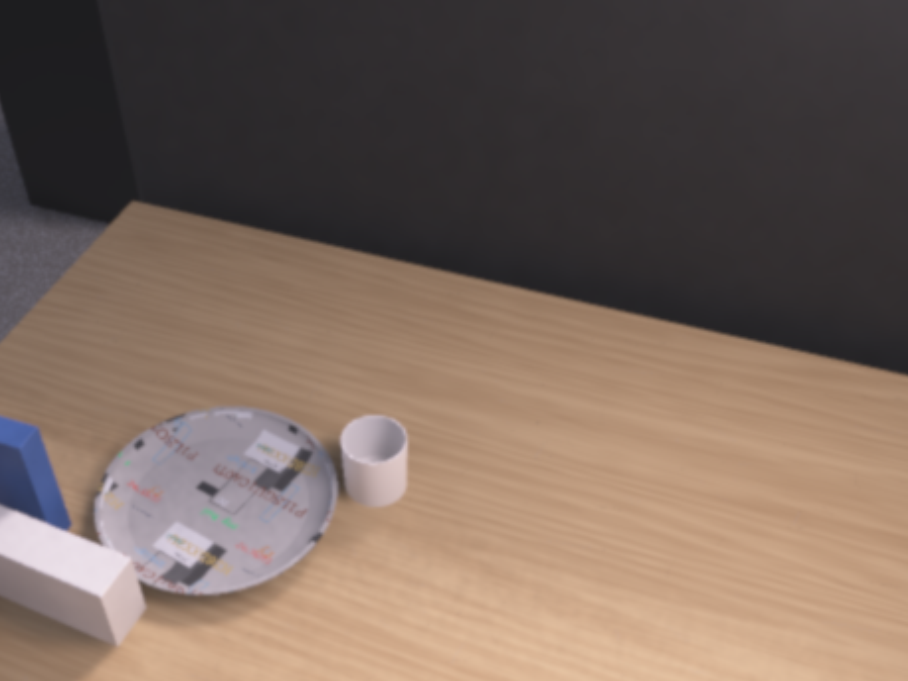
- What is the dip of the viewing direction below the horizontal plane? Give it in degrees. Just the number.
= 42
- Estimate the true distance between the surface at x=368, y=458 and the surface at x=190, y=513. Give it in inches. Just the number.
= 6.7
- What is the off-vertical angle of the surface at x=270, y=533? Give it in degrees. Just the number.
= 90
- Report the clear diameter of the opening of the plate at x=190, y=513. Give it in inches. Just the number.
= 8.2
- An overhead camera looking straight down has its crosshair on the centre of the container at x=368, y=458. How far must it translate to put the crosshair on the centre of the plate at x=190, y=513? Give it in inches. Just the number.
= 5.7
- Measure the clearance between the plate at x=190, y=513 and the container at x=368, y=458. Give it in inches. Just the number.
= 0.3
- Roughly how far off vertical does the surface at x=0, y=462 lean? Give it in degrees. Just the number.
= 0
